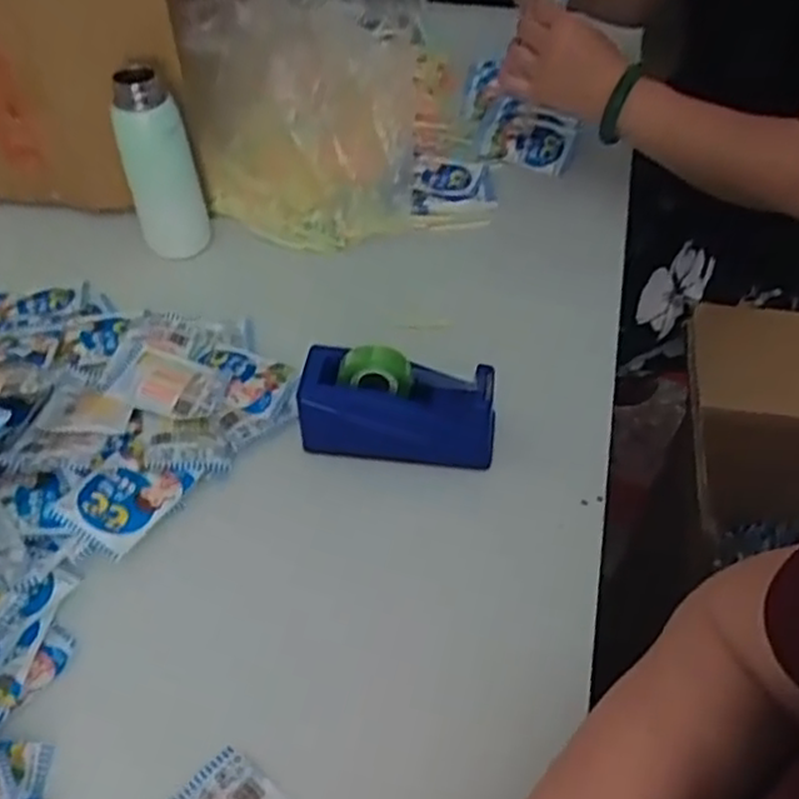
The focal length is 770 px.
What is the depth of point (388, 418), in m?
0.561
